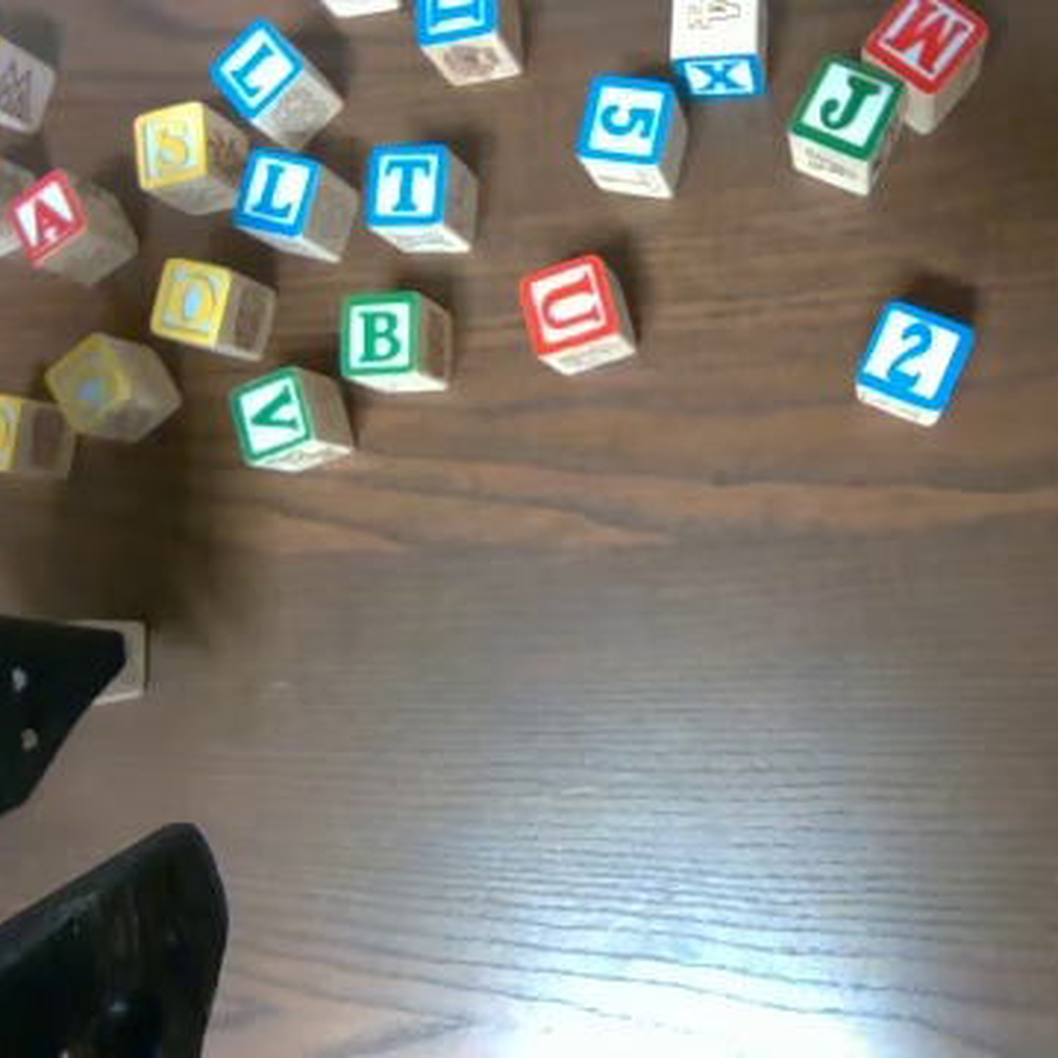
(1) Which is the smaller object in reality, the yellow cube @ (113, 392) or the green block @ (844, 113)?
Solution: the green block
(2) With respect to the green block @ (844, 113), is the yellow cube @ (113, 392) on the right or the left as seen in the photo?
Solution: left
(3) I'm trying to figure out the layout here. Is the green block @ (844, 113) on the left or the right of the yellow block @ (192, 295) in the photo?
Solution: right
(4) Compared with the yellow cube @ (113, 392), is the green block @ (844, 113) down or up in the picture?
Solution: up
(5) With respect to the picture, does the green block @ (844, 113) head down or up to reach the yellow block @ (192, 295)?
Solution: down
